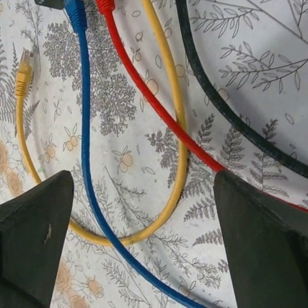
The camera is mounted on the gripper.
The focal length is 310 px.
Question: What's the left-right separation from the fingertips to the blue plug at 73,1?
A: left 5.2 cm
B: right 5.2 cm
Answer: A

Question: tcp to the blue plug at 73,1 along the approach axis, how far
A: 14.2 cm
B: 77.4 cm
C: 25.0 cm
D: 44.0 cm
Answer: A

